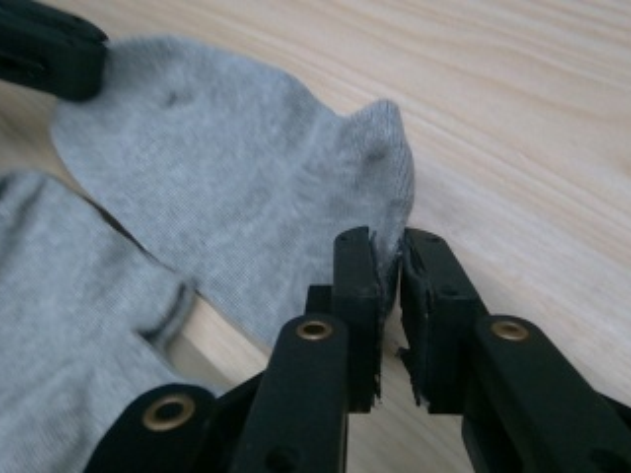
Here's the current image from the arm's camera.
**Question:** From the camera's point of view, is the point at column 85, row 225 or the point at column 484, row 395 farther away?
**Answer:** point at column 85, row 225

**Question:** Please tell me the depth of the point at column 369, row 255 as seen from the camera. Measure in cm. Leave out the unit.
**Answer:** 8.5

**Question:** Order the point at column 73, row 306 and the point at column 73, row 450 by distance to the camera: which is closest?
**Answer:** point at column 73, row 450

